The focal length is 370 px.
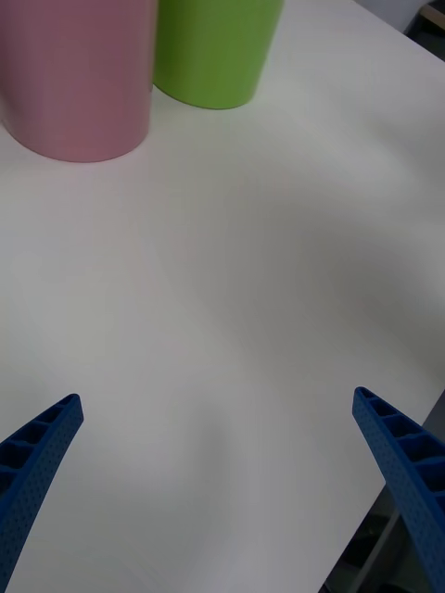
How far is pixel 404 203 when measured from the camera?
0.425 meters

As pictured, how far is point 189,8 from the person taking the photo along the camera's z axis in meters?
0.358

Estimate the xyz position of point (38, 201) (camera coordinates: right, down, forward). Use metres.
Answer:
(-0.166, -0.088, 0.328)

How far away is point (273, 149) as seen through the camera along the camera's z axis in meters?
0.431

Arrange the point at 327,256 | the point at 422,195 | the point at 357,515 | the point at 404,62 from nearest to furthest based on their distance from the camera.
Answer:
the point at 357,515 < the point at 327,256 < the point at 422,195 < the point at 404,62

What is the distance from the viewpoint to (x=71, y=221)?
32.4 centimetres

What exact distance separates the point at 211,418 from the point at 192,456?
0.029m

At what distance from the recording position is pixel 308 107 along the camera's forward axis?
19.49 inches

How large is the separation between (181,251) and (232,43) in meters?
0.241

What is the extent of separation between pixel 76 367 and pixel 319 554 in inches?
8.01

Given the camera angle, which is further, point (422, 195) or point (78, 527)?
point (422, 195)

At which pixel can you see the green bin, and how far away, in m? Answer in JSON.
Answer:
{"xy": [218, 51], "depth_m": 0.389}

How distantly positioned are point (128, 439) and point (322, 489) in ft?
0.451

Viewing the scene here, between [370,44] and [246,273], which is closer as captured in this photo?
[246,273]

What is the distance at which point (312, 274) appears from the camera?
1.125ft

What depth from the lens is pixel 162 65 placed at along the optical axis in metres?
0.419

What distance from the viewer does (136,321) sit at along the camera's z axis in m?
0.285

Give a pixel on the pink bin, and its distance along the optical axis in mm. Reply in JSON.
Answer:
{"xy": [79, 80], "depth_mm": 290}

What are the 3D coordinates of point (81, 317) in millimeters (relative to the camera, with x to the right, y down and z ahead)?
(-107, 14, 278)
